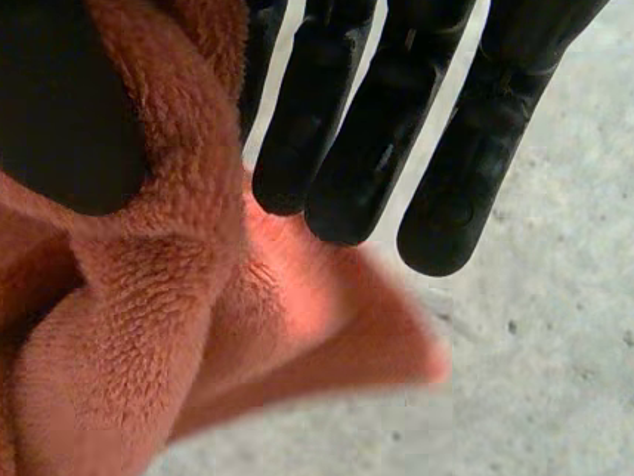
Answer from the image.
Query: i need the depth for the surface at (568, 422)
Give it in cm. No need to be exact.
Result: 53 cm
Query: The surface at (581, 126) or the surface at (297, 147), which one's closer?
Result: the surface at (297, 147)
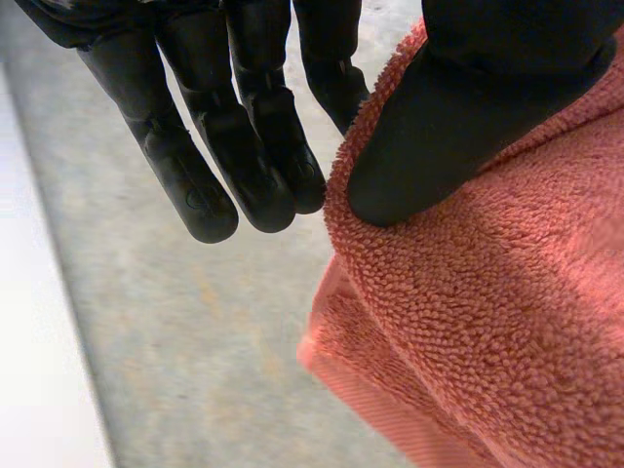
Query: i need the depth for the surface at (29, 332)
Give it in cm. No need to be exact.
Result: 53 cm
Query: The surface at (89, 445) or the surface at (77, 114), which one's closer?
Result: the surface at (89, 445)
